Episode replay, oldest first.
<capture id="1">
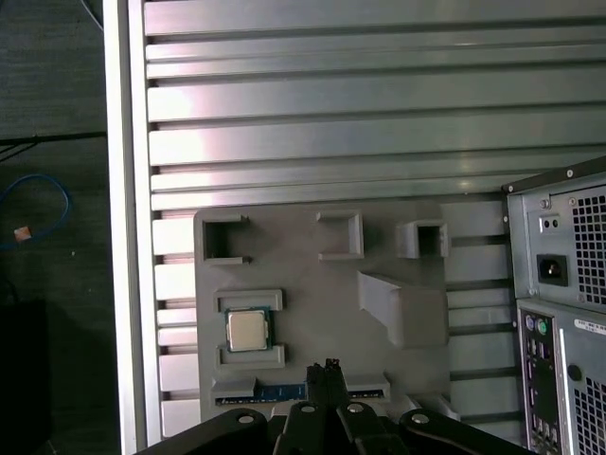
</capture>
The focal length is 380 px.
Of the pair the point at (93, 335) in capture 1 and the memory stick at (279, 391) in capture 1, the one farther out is the point at (93, 335) in capture 1.
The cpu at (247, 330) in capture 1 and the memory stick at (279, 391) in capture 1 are 6 centimetres apart.
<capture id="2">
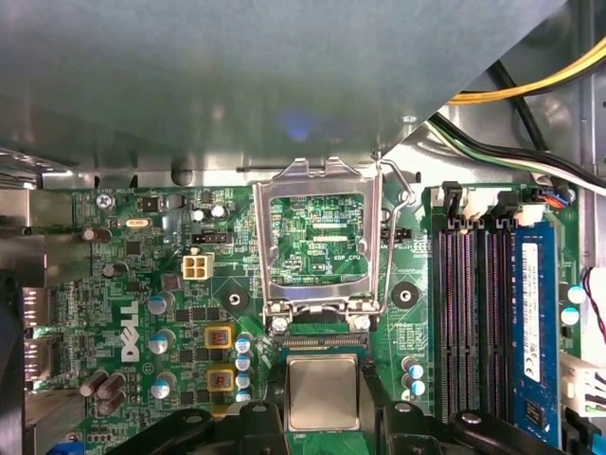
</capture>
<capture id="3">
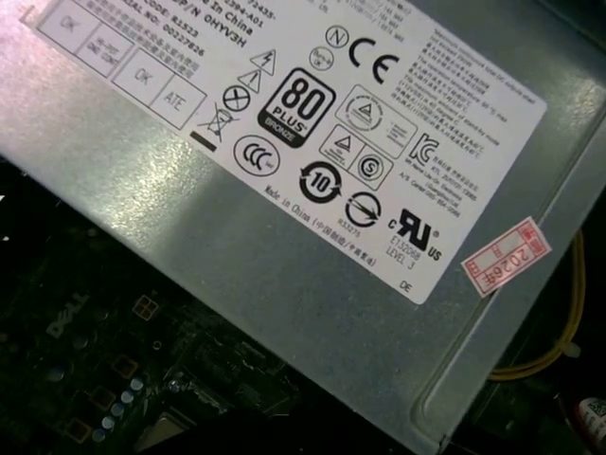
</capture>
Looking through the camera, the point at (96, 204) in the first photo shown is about 119 centimetres away.
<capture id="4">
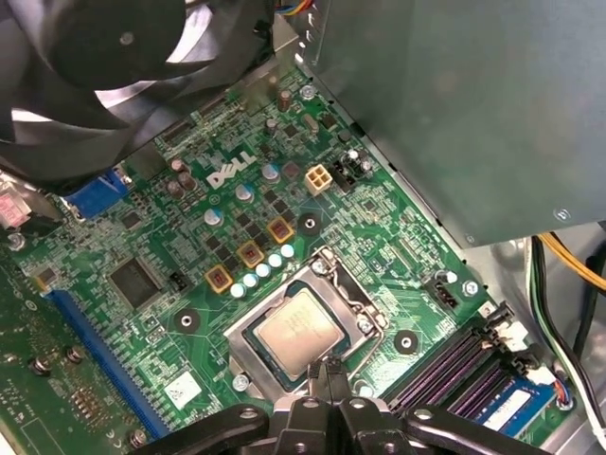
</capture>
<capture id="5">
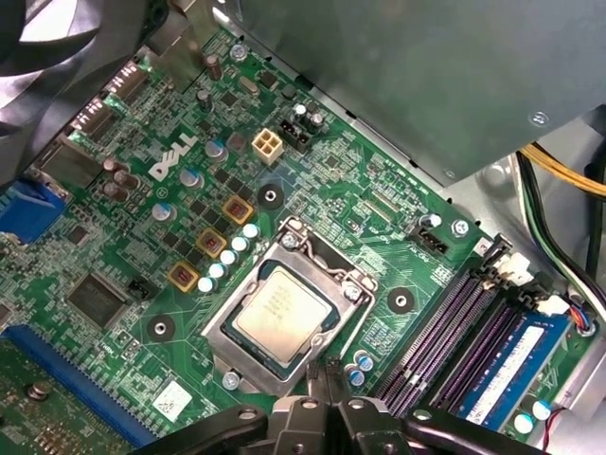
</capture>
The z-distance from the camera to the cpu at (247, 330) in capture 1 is 31 centimetres.
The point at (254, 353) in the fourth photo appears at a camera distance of 17 centimetres.
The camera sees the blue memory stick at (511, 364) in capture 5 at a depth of 15 centimetres.
